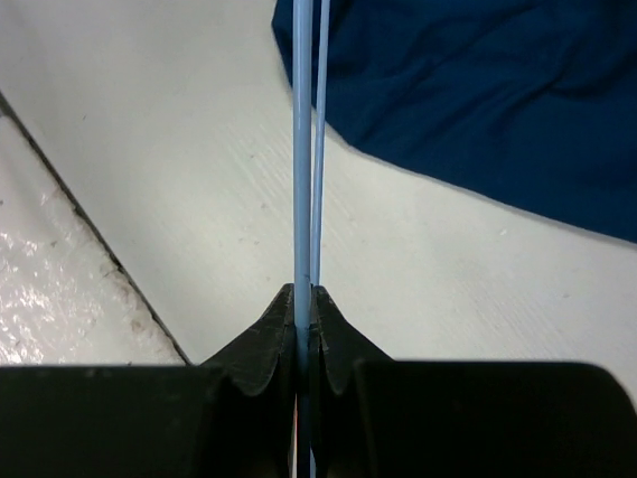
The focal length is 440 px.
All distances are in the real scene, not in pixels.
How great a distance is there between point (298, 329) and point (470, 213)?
0.210 m

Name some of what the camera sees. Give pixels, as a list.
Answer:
- hanger [303, 133]

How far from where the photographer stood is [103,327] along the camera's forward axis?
0.307 meters

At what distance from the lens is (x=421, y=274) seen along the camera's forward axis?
28.3 cm

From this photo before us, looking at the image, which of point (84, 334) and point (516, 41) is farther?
point (84, 334)

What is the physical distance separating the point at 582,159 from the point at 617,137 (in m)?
0.024

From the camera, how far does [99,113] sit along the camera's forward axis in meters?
0.313

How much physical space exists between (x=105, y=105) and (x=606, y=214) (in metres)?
0.341

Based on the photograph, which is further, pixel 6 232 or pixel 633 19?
pixel 6 232

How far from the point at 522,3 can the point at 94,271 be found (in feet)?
1.089

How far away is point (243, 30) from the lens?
0.988ft

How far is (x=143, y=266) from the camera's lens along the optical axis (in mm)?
305

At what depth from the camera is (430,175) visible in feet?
0.929

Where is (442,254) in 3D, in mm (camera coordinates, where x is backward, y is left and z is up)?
(-282, -78, -10)

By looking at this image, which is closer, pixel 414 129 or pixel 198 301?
pixel 414 129

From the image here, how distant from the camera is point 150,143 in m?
0.307

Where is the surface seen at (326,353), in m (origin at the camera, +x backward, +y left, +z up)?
(-0.085, -0.001, -0.022)

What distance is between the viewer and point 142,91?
30.9 centimetres
